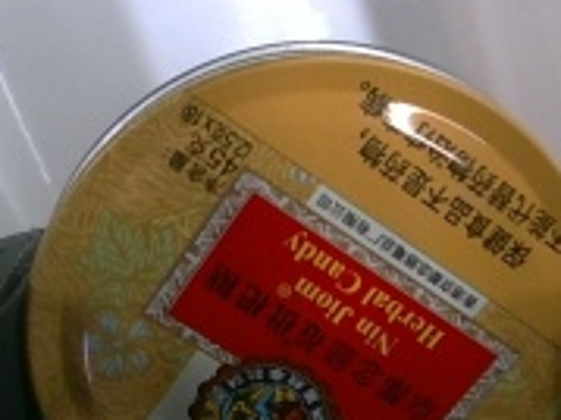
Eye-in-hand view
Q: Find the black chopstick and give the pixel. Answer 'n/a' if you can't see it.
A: n/a
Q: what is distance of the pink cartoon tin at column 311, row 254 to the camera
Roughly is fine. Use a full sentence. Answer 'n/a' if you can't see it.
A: n/a
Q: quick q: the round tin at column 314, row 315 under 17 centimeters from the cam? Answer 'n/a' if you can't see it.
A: yep
